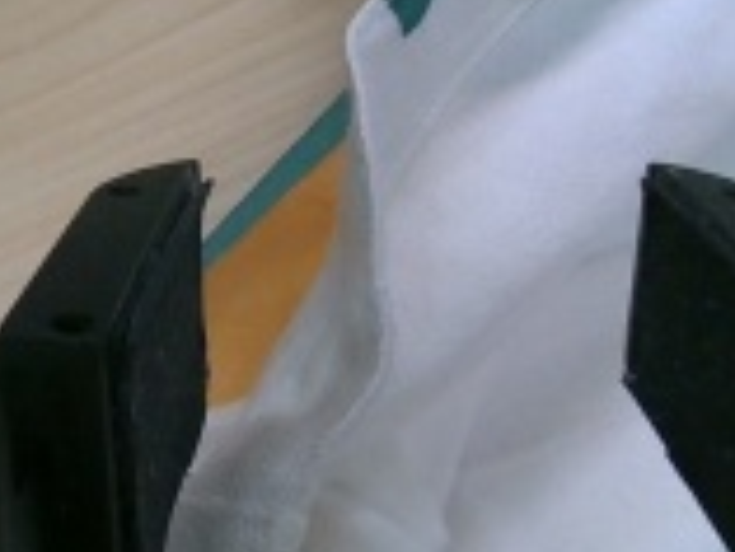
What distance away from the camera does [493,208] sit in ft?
0.540

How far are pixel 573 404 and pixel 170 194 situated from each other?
13.2 centimetres

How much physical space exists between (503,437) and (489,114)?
0.238 ft

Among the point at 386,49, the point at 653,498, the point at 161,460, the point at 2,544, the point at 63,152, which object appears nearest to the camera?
the point at 2,544

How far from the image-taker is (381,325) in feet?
0.401

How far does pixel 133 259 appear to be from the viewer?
0.089m

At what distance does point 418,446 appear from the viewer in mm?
198

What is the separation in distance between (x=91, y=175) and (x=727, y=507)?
0.588 ft

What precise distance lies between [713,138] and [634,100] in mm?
22

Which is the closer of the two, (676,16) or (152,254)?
(152,254)

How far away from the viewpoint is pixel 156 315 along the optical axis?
0.090m

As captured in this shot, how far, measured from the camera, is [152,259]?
9.1cm

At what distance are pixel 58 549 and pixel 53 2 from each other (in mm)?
206

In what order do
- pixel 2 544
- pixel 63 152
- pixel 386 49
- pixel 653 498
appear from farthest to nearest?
1. pixel 63 152
2. pixel 653 498
3. pixel 386 49
4. pixel 2 544

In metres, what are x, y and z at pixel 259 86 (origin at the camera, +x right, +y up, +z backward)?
(-0.027, 0.047, -0.248)

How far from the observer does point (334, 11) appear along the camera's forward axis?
257 mm

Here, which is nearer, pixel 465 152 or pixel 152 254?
pixel 152 254

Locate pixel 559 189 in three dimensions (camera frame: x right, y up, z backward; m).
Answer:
(0.032, 0.014, -0.168)

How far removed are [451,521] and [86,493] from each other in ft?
0.432

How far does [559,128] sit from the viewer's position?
0.560ft

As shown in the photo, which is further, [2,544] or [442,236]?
[442,236]

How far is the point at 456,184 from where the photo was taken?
165 mm

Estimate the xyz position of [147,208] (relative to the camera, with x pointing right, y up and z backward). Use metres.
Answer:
(-0.022, 0.007, -0.099)
